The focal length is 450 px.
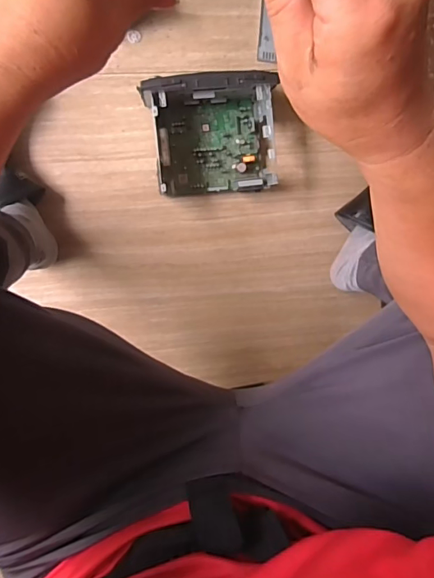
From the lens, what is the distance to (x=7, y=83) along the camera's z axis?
22.4cm

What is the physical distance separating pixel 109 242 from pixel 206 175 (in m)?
0.203

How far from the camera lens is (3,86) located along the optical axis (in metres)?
0.224

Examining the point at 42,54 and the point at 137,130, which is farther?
the point at 137,130

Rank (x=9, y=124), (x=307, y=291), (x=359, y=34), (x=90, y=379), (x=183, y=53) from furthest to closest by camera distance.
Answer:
(x=307, y=291) → (x=183, y=53) → (x=90, y=379) → (x=9, y=124) → (x=359, y=34)

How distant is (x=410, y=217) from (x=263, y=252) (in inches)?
21.08

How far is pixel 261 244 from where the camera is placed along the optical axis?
797 millimetres

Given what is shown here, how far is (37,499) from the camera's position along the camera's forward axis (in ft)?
1.279

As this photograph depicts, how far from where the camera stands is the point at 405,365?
436 mm

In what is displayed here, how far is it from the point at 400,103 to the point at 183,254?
23.52 inches

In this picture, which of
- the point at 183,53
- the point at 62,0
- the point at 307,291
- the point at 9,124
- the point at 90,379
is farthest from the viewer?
the point at 307,291

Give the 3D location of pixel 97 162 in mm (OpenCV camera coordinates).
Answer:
(-203, -215, 741)

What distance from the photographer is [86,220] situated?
29.52 inches

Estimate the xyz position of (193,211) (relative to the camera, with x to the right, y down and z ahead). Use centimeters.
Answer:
(-4.1, -13.6, 76.8)

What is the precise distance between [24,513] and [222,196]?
0.538 m

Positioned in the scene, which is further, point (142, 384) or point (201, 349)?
point (201, 349)

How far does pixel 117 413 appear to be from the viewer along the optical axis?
416mm

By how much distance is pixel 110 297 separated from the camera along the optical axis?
0.780m

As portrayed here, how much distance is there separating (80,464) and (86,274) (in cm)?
42.5

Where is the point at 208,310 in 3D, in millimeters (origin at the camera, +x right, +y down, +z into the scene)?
(-16, 35, 808)

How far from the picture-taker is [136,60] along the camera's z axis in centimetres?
72.6

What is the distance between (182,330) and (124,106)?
1.313 ft
